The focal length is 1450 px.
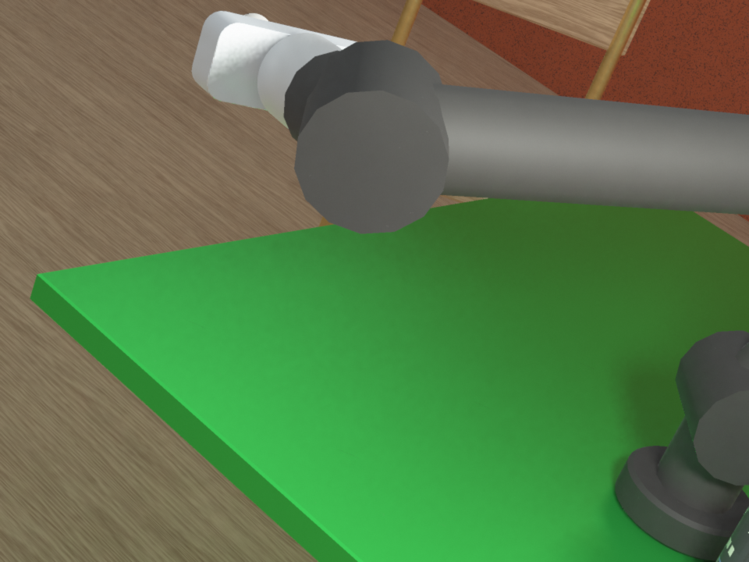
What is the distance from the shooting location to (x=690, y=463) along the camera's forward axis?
127.5 centimetres

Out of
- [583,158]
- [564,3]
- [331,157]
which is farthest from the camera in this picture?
[564,3]

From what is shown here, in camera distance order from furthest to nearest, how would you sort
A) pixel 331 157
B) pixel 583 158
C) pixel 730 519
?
1. pixel 730 519
2. pixel 583 158
3. pixel 331 157

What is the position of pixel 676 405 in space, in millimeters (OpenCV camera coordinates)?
(319, 132, 1531)

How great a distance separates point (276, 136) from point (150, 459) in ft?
4.759

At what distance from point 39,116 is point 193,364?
2004mm

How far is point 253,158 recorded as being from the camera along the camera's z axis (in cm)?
335.6

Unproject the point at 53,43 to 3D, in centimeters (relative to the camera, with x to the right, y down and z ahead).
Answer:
(-78.1, -57.8, 352.3)

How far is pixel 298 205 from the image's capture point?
3.218m

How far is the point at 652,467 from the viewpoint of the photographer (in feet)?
4.336

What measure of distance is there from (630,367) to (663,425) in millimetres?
108

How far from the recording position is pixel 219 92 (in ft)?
3.410

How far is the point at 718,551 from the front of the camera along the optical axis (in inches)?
50.26

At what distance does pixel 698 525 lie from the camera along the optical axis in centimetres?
126.3

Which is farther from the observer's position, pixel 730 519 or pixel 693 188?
pixel 730 519

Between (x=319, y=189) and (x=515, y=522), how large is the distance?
0.436 meters

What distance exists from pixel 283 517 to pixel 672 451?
371 mm

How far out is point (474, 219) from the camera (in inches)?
69.89

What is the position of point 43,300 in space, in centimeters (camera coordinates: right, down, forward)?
(-29.7, 1.8, 129.9)

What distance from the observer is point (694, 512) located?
127.8 cm

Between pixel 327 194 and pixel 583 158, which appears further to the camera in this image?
pixel 583 158

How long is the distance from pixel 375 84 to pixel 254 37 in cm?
17.2

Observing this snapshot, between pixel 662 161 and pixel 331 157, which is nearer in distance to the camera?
pixel 331 157
